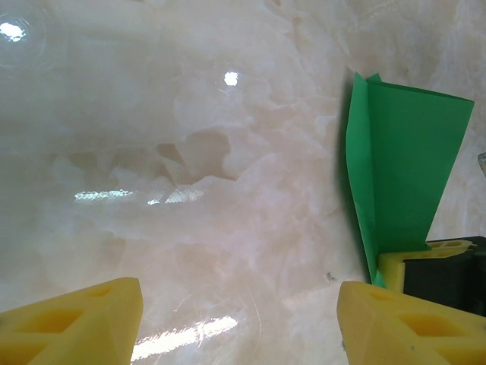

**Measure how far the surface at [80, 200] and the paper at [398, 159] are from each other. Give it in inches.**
8.1

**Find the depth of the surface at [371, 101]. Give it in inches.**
8.9

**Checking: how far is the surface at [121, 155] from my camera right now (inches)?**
5.2

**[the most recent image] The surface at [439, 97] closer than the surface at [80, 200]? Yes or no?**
No

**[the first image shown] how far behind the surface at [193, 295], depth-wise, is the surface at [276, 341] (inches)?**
1.2

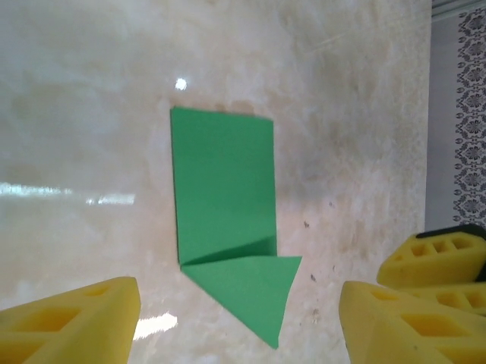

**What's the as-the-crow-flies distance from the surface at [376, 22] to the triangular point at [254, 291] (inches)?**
15.7

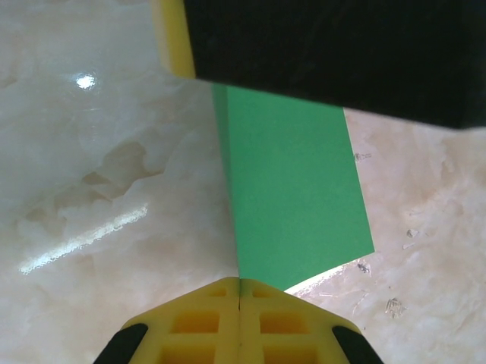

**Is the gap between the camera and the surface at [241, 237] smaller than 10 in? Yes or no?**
Yes

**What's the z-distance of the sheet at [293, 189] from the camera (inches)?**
7.9

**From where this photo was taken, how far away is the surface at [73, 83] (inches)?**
6.7

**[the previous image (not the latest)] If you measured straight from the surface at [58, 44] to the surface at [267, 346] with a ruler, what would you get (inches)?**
9.9

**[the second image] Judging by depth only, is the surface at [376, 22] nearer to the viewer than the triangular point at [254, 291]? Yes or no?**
No

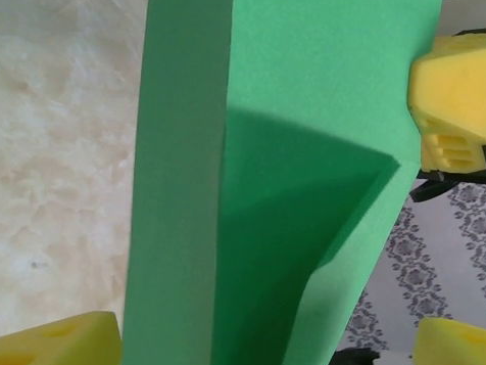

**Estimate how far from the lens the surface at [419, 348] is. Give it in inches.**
3.5

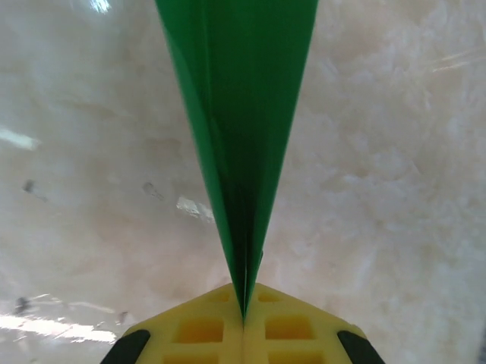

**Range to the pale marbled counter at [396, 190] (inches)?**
10.5

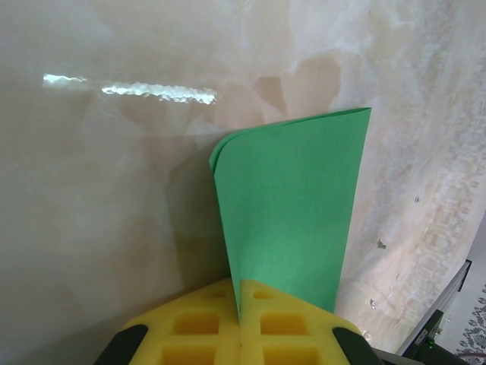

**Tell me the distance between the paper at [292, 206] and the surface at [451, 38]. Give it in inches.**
5.6

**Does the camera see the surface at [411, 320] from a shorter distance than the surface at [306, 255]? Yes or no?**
No

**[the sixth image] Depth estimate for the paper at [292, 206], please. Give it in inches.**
3.8

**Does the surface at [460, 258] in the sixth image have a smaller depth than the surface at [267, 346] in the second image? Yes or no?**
No

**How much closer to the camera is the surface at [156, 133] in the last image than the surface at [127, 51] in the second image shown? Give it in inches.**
3.7

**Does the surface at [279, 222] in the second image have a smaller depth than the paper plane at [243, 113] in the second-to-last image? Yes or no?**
No

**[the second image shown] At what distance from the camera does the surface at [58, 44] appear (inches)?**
5.2

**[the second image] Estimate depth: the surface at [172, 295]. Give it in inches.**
7.1

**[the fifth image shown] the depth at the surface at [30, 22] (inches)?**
5.0

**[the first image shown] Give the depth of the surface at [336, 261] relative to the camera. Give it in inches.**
8.3

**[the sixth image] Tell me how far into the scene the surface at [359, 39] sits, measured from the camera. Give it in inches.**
3.9

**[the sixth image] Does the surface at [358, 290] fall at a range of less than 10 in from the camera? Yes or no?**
Yes

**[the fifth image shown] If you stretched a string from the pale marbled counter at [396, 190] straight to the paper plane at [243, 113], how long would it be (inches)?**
6.6

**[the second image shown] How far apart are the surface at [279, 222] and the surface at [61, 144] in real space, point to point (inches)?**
6.9

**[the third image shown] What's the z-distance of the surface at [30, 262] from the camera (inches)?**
6.5

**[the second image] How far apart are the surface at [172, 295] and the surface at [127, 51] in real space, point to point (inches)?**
5.6

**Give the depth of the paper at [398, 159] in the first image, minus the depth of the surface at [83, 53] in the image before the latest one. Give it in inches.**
3.1

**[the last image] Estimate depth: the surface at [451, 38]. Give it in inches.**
6.2

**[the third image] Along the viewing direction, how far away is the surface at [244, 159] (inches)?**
7.6

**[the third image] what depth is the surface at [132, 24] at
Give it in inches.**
7.0

